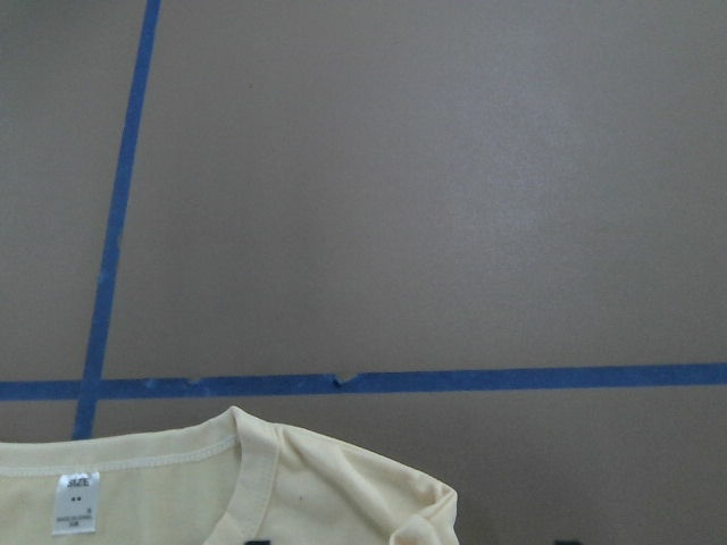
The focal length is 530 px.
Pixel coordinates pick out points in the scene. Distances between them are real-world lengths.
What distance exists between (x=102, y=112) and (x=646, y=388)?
1.142 feet

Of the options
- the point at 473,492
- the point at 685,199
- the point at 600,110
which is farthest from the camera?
the point at 600,110

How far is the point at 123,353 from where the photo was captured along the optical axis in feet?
0.895

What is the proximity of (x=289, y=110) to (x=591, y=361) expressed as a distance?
22.1 centimetres

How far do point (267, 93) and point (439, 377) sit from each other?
0.202 m

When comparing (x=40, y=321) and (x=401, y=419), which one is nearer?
(x=401, y=419)

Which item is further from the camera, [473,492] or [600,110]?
[600,110]

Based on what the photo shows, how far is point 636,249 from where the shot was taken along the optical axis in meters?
0.271

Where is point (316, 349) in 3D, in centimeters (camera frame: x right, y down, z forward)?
(-2.5, 4.0, 26.6)

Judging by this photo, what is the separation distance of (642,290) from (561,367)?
59 millimetres

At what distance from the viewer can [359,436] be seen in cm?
24.9

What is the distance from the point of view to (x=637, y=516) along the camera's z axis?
0.746ft

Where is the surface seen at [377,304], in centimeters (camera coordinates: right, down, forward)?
(0.7, 1.8, 27.2)

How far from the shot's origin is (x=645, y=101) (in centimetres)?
30.4

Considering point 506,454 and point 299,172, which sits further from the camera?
point 299,172

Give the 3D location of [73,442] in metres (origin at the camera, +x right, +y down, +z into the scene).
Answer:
(-0.141, 0.083, 0.254)

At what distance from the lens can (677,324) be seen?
0.839ft

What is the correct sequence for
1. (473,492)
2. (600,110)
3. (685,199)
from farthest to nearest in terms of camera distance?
(600,110), (685,199), (473,492)

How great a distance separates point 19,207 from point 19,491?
162 mm

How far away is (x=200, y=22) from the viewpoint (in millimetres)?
355

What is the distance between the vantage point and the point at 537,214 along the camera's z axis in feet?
0.929

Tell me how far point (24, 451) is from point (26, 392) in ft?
0.101

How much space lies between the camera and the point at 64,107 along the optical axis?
338mm
